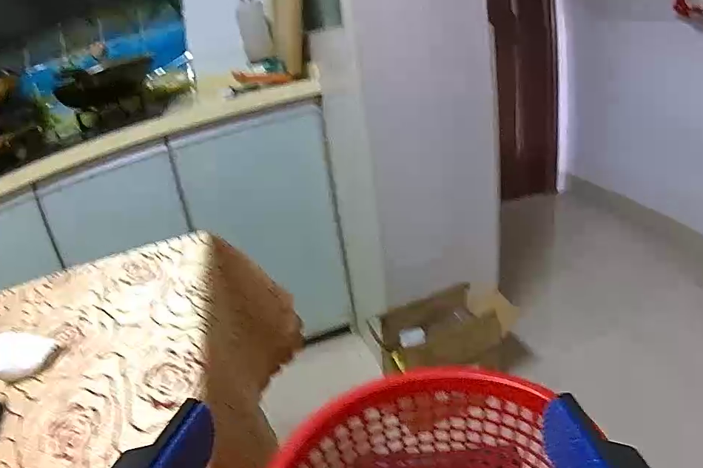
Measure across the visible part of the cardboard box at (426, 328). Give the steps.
True size ≈ 33.8 cm
Edge pixels: (372, 331), (514, 324)
Apparent size = √((514 - 372)² + (331 - 324)²) = 142 px
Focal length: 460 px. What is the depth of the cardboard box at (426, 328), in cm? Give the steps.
Distance = focal length × true size / apparent size = 460 × 33.8 / 142 = 109.5 cm
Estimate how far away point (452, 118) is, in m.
0.914
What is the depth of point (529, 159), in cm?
214.2
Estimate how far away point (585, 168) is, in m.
2.099
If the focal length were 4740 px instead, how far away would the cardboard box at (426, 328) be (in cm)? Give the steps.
Distance = focal length × true size / apparent size = 4740 × 33.8 / 142 = 1128.3 cm
